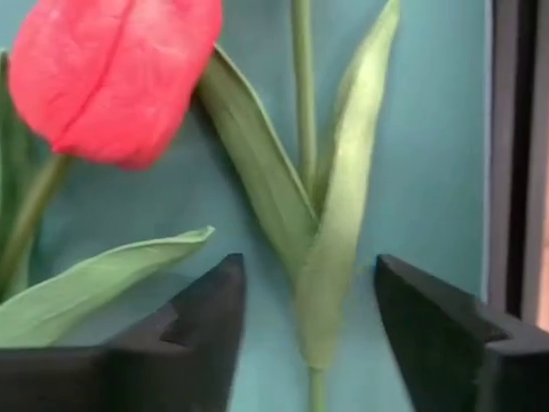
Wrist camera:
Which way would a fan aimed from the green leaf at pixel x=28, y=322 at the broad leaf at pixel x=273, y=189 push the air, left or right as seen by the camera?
Right
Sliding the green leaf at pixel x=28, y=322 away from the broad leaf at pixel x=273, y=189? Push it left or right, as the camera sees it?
Left
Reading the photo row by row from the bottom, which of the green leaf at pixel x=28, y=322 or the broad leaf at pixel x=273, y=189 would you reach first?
The green leaf
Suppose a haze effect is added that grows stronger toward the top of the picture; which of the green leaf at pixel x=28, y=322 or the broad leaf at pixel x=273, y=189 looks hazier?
The broad leaf
